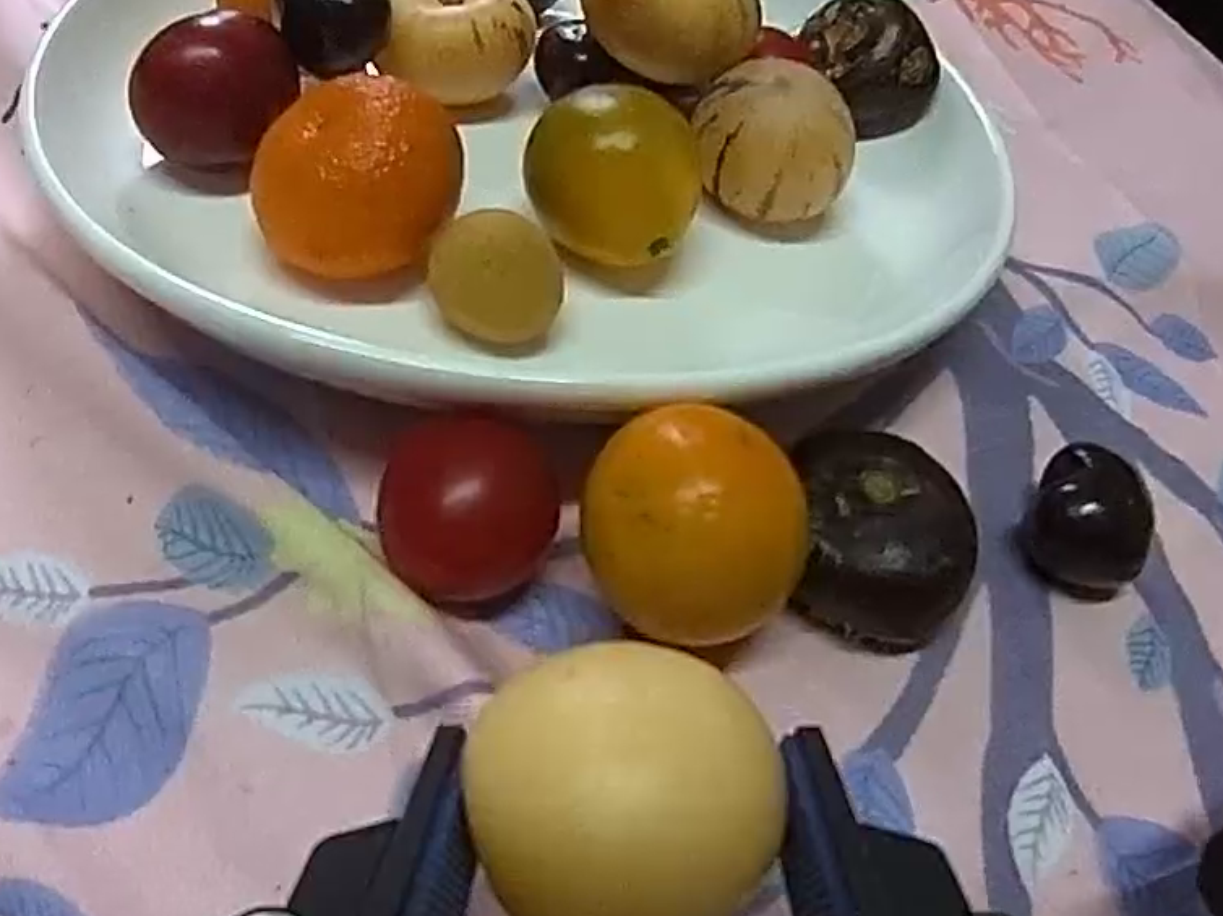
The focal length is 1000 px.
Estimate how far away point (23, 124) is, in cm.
17.8
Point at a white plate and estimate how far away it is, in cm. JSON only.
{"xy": [789, 313], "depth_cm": 22.5}
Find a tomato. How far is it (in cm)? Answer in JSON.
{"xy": [467, 508], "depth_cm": 15.6}
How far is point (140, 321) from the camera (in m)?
0.190
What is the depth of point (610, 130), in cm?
20.0
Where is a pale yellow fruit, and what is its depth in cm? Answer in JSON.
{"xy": [622, 800], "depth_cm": 9.7}
